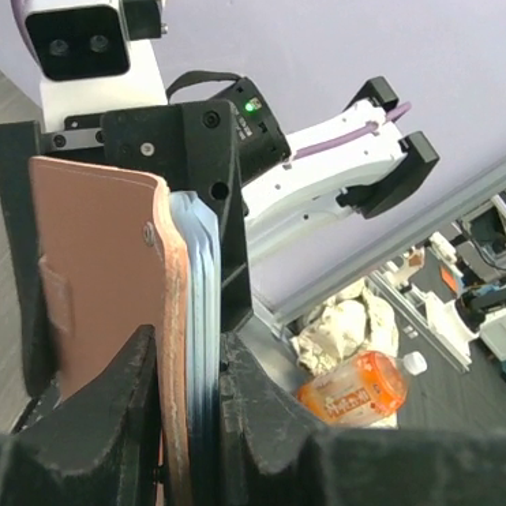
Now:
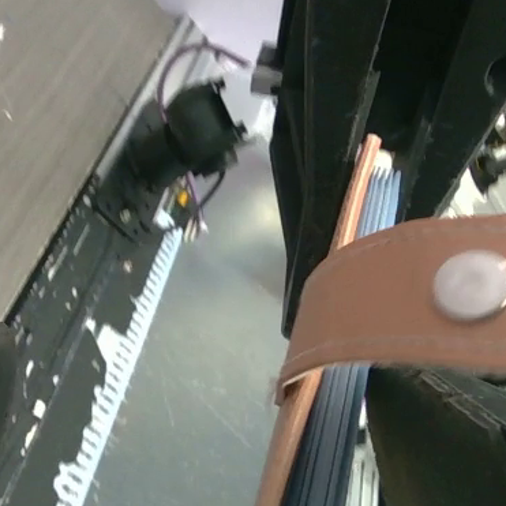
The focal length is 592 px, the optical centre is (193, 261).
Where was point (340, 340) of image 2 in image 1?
moved
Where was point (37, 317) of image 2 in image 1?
hidden
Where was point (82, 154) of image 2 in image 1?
hidden
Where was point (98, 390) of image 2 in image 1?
out of view
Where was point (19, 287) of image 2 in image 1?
out of view
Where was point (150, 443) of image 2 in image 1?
out of view
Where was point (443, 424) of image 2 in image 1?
on the gripper
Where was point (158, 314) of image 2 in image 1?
hidden
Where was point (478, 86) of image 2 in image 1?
moved
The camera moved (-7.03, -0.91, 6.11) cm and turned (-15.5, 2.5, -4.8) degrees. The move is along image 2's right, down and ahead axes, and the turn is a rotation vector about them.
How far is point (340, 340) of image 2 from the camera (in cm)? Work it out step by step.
In image 1: it moved, so can't triangulate
Depth ~ 9.6 cm
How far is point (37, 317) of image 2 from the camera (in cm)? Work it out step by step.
In image 1: hidden, so can't triangulate
Depth ~ 51.1 cm
